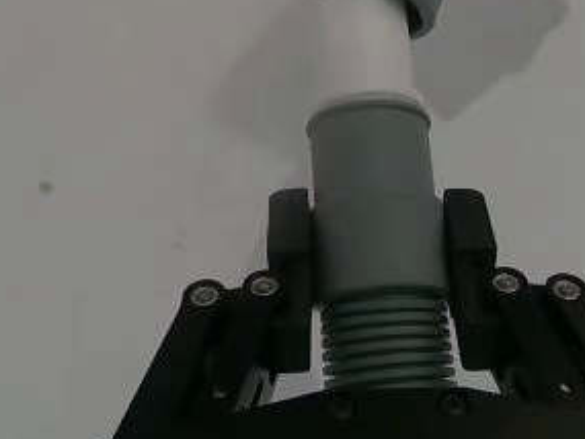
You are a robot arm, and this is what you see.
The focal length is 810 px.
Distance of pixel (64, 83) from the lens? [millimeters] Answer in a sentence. The depth is 356 millimetres.
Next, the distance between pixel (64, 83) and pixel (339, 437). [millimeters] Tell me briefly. Roughly 273 millimetres in a straight line.
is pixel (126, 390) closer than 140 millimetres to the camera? No
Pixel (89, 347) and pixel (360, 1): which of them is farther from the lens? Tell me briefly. Pixel (89, 347), by depth.
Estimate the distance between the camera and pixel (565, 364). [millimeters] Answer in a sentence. That's 141 millimetres.
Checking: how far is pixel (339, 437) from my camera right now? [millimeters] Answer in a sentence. The depth is 122 millimetres.
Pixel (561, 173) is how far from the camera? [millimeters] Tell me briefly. About 267 millimetres from the camera.
